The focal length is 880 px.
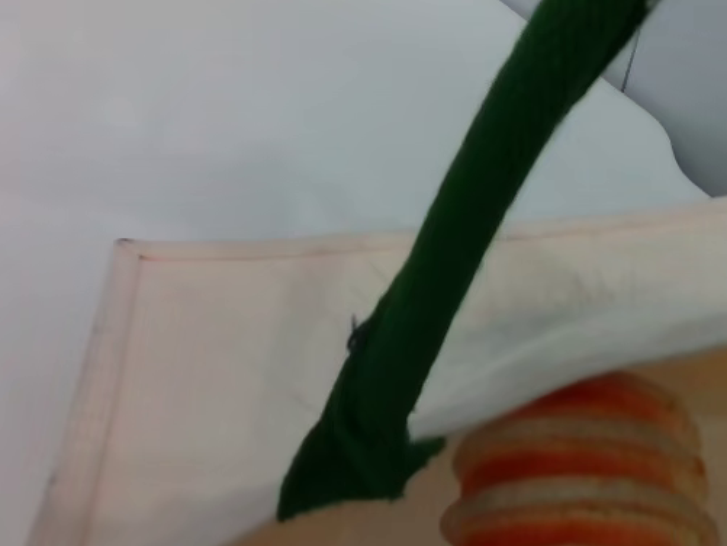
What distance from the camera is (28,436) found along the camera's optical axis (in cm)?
33.5

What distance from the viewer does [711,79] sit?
19.87 inches

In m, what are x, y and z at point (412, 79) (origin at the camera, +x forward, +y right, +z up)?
(0.543, 0.030, 0.119)

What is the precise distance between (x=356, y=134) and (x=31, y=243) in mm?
182

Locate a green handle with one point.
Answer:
(465,257)

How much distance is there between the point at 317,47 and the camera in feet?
1.818

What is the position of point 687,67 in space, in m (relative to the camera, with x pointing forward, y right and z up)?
(0.517, 0.191, 0.121)

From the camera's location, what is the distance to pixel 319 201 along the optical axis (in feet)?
1.464

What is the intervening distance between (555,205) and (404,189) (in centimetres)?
8.0

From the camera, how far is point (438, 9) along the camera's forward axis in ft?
2.003

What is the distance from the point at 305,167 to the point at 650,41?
234 mm

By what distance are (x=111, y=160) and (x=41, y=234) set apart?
0.202 ft

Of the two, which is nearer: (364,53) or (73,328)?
(73,328)

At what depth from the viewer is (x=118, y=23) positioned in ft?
1.797

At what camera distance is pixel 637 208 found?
46.3 cm

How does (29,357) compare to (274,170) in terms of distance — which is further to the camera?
(274,170)

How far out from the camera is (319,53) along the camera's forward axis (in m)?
0.551
